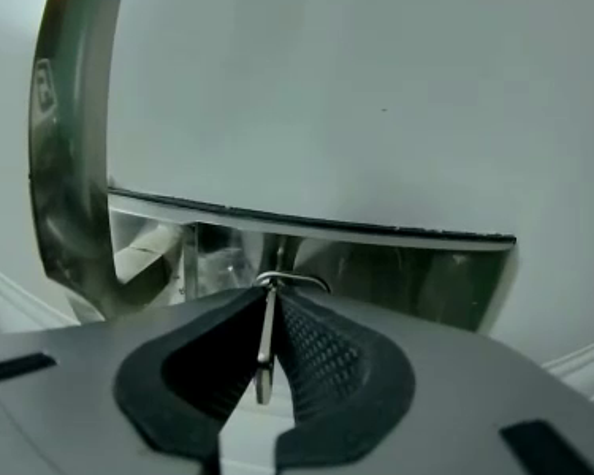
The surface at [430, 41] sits 8.4 cm from the camera.
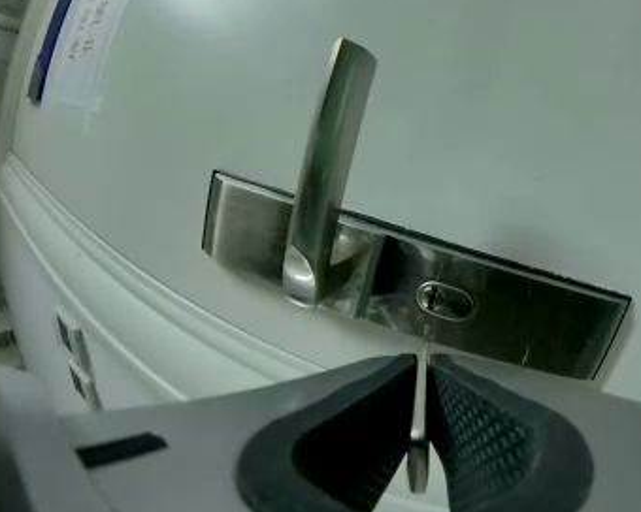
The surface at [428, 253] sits 16.2 cm from the camera.
